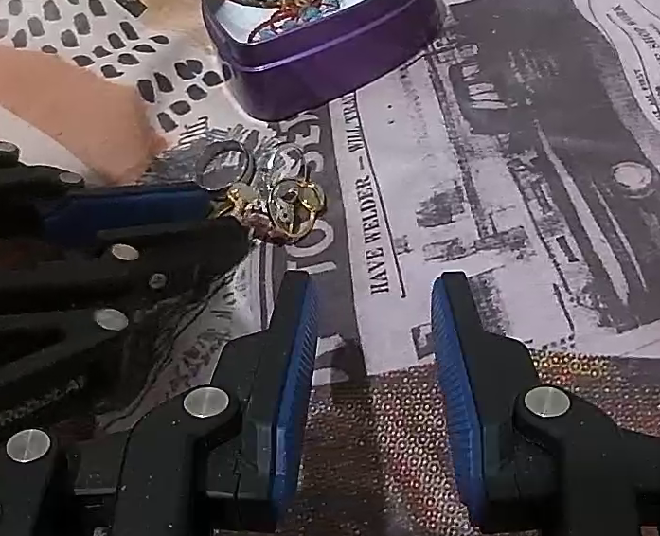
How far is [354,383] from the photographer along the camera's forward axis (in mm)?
147

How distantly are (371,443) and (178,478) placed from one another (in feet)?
0.247

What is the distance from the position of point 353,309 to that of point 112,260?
65mm

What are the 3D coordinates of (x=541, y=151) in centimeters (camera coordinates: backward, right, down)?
(-17.8, 6.8, -3.6)

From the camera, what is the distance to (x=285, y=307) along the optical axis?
0.349 feet

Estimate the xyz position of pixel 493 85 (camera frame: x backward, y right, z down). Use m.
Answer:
(-0.195, 0.059, -0.064)

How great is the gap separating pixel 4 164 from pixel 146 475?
0.134m

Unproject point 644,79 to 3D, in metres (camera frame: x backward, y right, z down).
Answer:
(-0.184, 0.116, -0.065)

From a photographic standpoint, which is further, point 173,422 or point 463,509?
point 463,509

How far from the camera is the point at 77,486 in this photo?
2.74 inches

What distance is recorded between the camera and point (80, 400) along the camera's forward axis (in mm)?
107

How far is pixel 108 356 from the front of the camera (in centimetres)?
11.4

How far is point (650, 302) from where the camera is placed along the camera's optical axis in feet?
0.454

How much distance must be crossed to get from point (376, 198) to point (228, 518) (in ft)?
0.407

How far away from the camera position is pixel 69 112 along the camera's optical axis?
0.194 meters

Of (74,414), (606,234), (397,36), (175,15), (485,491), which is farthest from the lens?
(175,15)

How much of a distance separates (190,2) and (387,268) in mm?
175

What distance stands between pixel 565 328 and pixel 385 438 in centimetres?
5.3

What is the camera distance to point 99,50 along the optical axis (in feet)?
0.755

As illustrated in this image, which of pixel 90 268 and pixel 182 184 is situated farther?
pixel 182 184

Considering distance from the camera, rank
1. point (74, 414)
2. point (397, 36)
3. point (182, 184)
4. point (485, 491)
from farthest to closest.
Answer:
point (397, 36) → point (182, 184) → point (74, 414) → point (485, 491)

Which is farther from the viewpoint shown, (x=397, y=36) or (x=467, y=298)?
(x=397, y=36)

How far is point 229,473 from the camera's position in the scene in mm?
74
